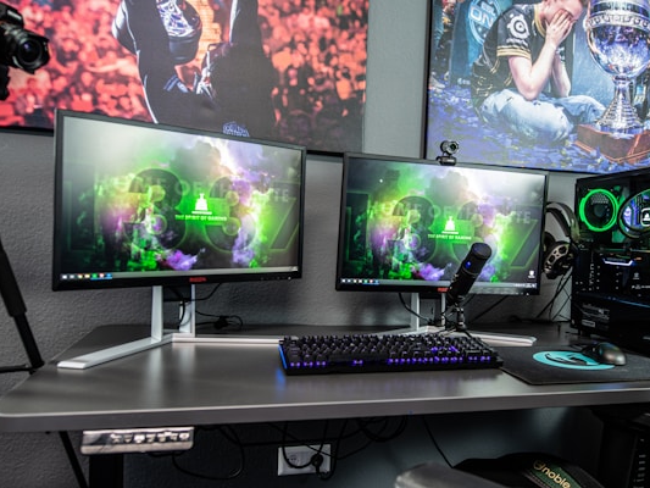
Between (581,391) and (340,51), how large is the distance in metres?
1.19

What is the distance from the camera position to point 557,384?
93cm

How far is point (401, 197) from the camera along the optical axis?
138 cm

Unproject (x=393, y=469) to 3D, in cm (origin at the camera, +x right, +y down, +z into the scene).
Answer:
(22, 73, 165)

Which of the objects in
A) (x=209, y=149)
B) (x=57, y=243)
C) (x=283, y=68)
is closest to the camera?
(x=57, y=243)

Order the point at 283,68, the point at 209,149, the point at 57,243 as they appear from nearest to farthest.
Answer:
the point at 57,243, the point at 209,149, the point at 283,68

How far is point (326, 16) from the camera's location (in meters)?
1.58

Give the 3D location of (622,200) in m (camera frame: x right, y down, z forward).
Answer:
(0.80, -0.12, 1.31)

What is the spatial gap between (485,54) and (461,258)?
73 centimetres

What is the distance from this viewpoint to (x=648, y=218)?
122 centimetres

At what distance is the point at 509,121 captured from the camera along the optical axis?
5.52 feet

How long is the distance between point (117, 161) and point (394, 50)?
96cm

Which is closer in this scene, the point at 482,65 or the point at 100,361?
the point at 100,361

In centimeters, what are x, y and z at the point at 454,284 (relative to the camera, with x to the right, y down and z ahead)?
(32, 10, 124)

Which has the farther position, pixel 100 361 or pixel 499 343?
pixel 499 343

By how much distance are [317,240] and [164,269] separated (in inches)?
21.6

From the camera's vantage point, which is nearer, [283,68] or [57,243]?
[57,243]

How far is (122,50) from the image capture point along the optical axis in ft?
4.82

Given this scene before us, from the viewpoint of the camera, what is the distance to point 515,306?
1.72 metres

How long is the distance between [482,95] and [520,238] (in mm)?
529

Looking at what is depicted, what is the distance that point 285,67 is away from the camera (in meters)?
1.56

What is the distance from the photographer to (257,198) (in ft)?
4.35

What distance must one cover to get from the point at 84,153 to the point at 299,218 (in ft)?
1.76
